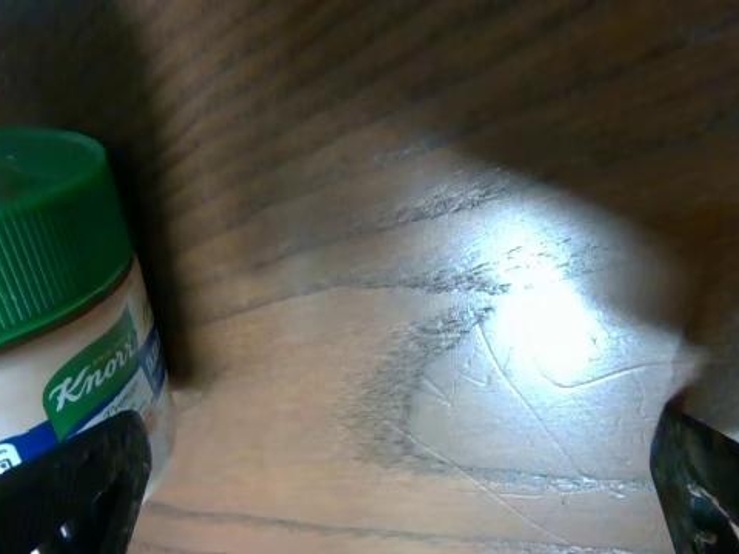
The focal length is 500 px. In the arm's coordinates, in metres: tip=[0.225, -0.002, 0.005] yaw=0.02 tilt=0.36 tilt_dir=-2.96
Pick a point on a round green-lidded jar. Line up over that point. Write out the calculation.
Round green-lidded jar: pixel (34, 359)
Going straight down, the gripper lands at: (427, 388)
Gap right in the image ≈ -0.058 m
Gap up in the image ≈ 0.022 m
Image right, in the arm's axes = (cos(yaw), sin(yaw)) = (cos(0.02), sin(0.02)) = (1.000, 0.020)
Image up, in the arm's axes = (-sin(yaw), cos(yaw)) = (-0.020, 1.000)
Move = gap right × image right + gap up × image up = -0.058 × (1.000, 0.020) + 0.022 × (-0.020, 1.000) = (-0.058, 0.021) m
Target = tip + move = (0.225, -0.002) + (-0.058, 0.021) = (0.167, 0.019) m
Length of the move = √((-0.058)² + 0.021²) = 0.062 m
Lined up to begin with (within 0.02 m)? 0.062 ≥ 0.02, so no
